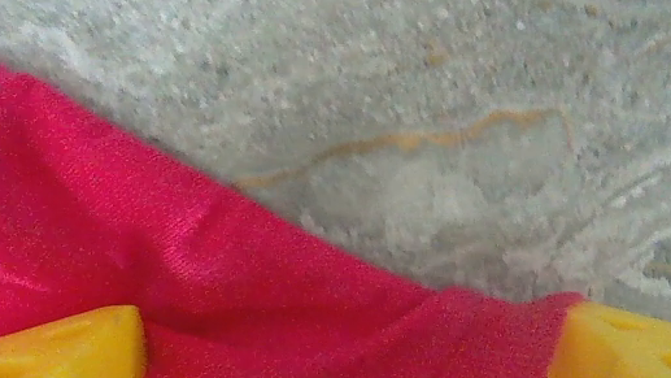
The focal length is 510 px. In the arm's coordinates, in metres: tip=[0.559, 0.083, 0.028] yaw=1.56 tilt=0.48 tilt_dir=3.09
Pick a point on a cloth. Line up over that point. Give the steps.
Cloth: at (184, 278)
Going straight down, the gripper lands at: (345, 322)
Gap right in the picture ≈ -0.030 m
Gap up in the picture ≈ 0.010 m
Picture right, in the arm's axes = (cos(yaw), sin(yaw)) = (cos(1.56), sin(1.56)) = (0.011, 1.000)
Picture up, in the arm's axes = (-sin(yaw), cos(yaw)) = (-1.000, 0.011)
Move = gap right * picture right + gap up * picture up = -0.030 * (0.011, 1.000) + 0.010 * (-1.000, 0.011) = (-0.010, -0.030) m
Target = tip + move = (0.559, 0.083) + (-0.010, -0.030) = (0.549, 0.053) m
Length of the move = sqrt((-0.010)^2 + (-0.030)^2) = 0.032 m
Lined up already (within 0.02 m)? 0.032 >= 0.02, so no
